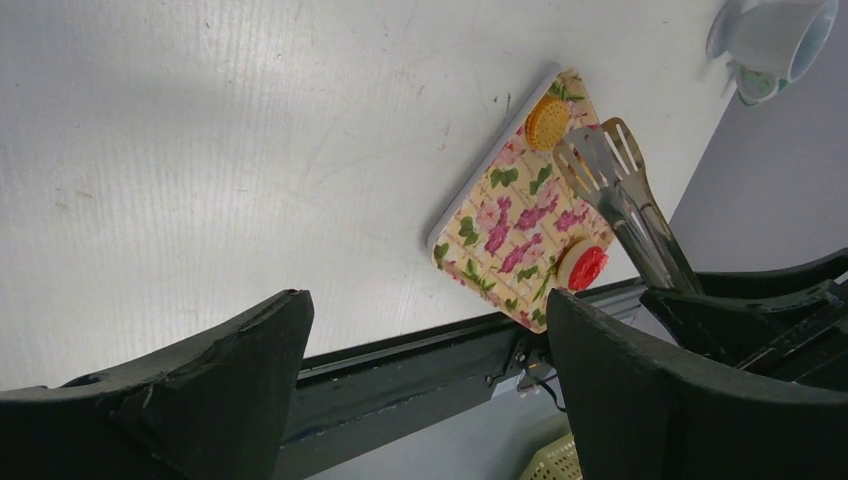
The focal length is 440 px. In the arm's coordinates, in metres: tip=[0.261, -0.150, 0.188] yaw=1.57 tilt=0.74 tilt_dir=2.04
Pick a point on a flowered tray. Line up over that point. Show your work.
Flowered tray: pixel (516, 219)
Going straight down, the gripper lands at: (251, 157)
Offset right in the picture ≈ 0.244 m
Offset up in the picture ≈ -0.122 m
Picture right, in the arm's axes = (cos(yaw), sin(yaw)) = (cos(1.57), sin(1.57)) = (0.001, 1.000)
Picture up, in the arm's axes = (-sin(yaw), cos(yaw)) = (-1.000, 0.001)
Move = offset right * picture right + offset up * picture up = 0.244 * (0.001, 1.000) + (-0.122) * (-1.000, 0.001) = (0.122, 0.244) m
Target = tip + move = (0.261, -0.150) + (0.122, 0.244) = (0.383, 0.094) m
Length of the move = sqrt(0.122^2 + 0.244^2) = 0.273 m
Lined up before the move (within 0.02 m)? 0.273 >= 0.02, so no
